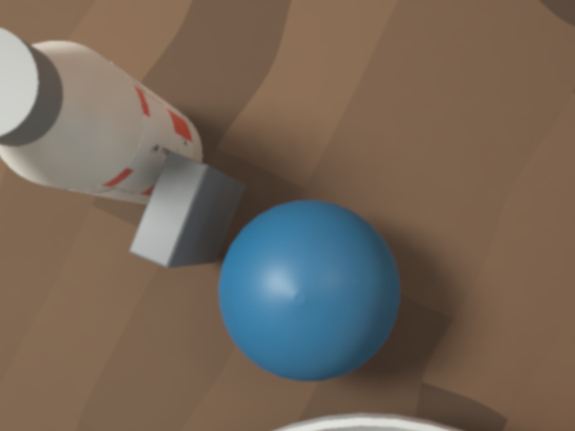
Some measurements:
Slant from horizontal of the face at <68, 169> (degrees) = 66
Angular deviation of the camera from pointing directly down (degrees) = 8
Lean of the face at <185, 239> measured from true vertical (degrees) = 1
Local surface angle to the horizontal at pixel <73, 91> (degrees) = 66
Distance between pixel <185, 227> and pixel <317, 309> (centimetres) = 5.7
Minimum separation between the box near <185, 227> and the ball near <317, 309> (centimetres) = 1.2
